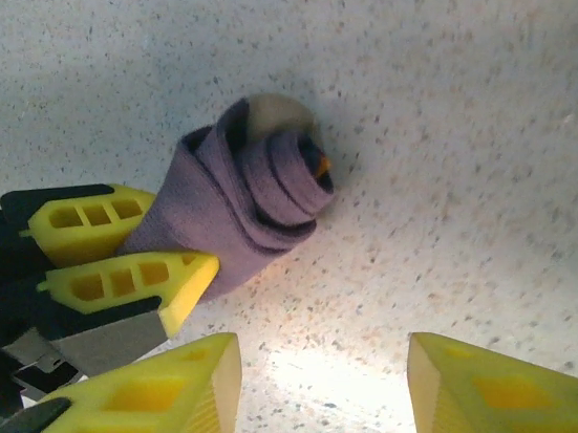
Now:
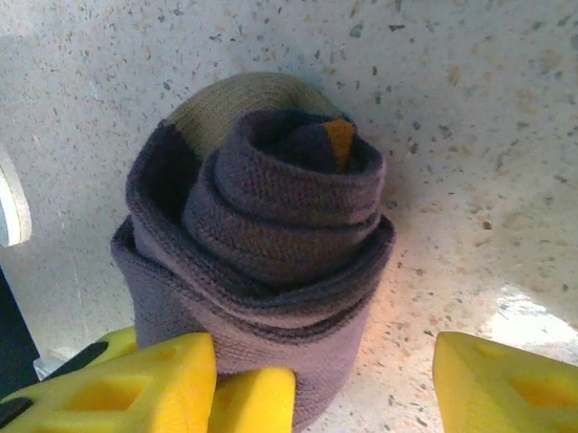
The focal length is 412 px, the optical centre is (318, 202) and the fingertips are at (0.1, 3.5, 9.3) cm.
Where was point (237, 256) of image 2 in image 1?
[260, 197]
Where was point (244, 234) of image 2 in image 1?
[271, 189]
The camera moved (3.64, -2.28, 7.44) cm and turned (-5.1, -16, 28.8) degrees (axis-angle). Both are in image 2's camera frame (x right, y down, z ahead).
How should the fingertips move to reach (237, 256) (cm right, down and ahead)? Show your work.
Match in image 1: (260, 197)
Lens distortion: small
With the camera's turn undone = (260, 197) rotated by (5.1, 16, -28.8) degrees = (367, 162)
Shift in x = 367 - 237 = 130 px
Pixels from centre = 367 - 318 = 49 px
Depth = (focal length * move right - pixels from centre * move ahead) / shift = (412 * 3.64 - 49 * 7.44) / 130 = (1499.68 - 364.56) / 130 = 1135.12 / 130 = 8.7 cm
Right of the camera = (x - centre x) * depth / focal length = (237 - 318) * 8.7 / 412 = -1.7 cm
Down from the camera = (y - centre y) * depth / focal length = (256 - 202) * 8.7 / 412 = 1.1 cm
From the fingertips = (right, down, depth) - fingertips = (-1.7, 1.1, 8.7) - (0.1, 3.5, 9.3) = (-1.8, -2.4, -0.6) cm
Between the fingers? no
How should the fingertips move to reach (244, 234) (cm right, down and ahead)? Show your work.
Match in image 1: (271, 189)
Lens distortion: small
With the camera's turn undone = (271, 189) rotated by (5.1, 16, -28.8) degrees = (372, 149)
Shift in x = 372 - 244 = 128 px
Pixels from centre = 372 - 318 = 54 px
Depth = (focal length * move right - pixels from centre * move ahead) / shift = (412 * 3.64 - 54 * 7.44) / 128 = (1499.68 - 401.76) / 128 = 1097.92 / 128 = 8.6 cm
Right of the camera = (x - centre x) * depth / focal length = (244 - 318) * 8.6 / 412 = -1.5 cm
Down from the camera = (y - centre y) * depth / focal length = (234 - 202) * 8.6 / 412 = 0.7 cm
From the fingertips = (right, down, depth) - fingertips = (-1.5, 0.7, 8.6) - (0.1, 3.5, 9.3) = (-1.6, -2.8, -0.7) cm
Between the fingers? no
